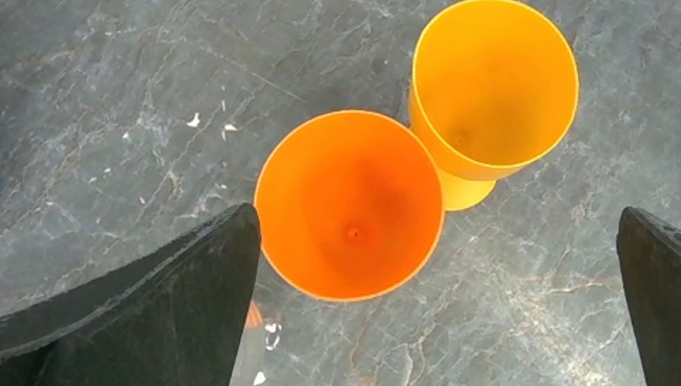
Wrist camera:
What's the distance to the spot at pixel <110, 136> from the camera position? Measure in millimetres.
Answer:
452 mm.
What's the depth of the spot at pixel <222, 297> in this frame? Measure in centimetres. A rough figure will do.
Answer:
13 cm.
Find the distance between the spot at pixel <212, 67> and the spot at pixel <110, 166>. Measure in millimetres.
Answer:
96 mm.
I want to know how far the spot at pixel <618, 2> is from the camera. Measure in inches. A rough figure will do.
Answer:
18 in.
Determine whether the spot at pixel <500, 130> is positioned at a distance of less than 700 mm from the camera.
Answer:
Yes.
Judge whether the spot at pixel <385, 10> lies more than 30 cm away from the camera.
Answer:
Yes.
